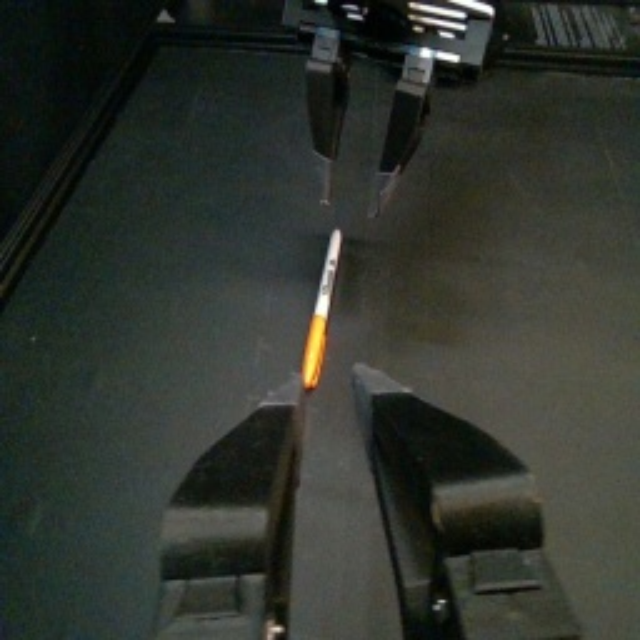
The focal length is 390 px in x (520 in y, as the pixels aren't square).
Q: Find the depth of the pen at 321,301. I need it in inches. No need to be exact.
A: 14 inches
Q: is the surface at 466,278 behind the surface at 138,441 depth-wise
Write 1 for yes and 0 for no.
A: 1
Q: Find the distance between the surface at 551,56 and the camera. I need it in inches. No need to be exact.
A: 22 inches
